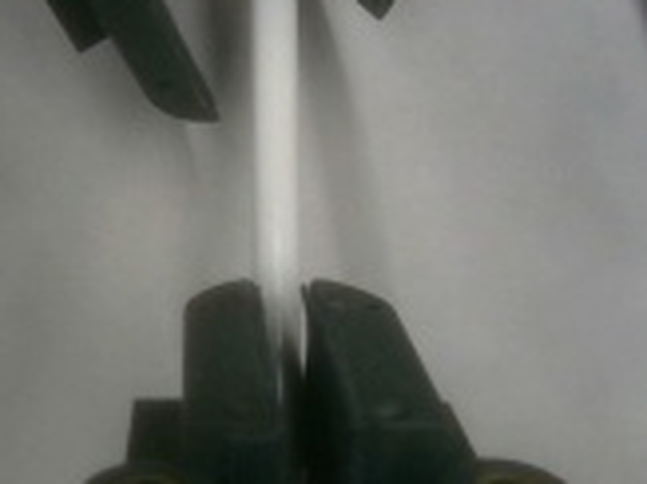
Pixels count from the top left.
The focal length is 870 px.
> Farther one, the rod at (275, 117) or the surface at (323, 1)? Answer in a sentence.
Of the rod at (275, 117) and the surface at (323, 1), the more distant from the viewpoint is the surface at (323, 1).
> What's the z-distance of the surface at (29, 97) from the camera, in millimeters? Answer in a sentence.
The surface at (29, 97) is at a depth of 145 mm.
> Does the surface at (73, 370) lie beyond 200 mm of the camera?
No
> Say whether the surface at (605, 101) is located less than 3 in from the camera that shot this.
No
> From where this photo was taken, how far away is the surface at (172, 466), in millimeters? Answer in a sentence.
In camera coordinates, the surface at (172, 466) has a depth of 70 mm.
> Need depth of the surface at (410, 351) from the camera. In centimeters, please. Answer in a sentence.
From where the picture was taken, the surface at (410, 351) is about 8.6 cm away.
